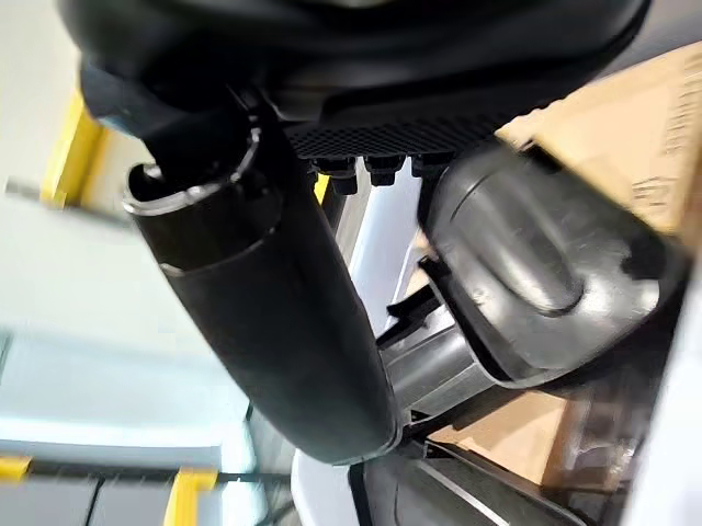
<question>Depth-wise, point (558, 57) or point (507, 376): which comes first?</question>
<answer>point (558, 57)</answer>
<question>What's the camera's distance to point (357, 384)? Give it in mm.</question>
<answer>77 millimeters</answer>
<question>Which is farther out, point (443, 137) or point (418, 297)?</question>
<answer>point (418, 297)</answer>
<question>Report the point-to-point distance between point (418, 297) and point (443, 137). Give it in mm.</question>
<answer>350 millimeters</answer>
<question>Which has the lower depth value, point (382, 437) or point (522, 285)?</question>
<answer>point (382, 437)</answer>
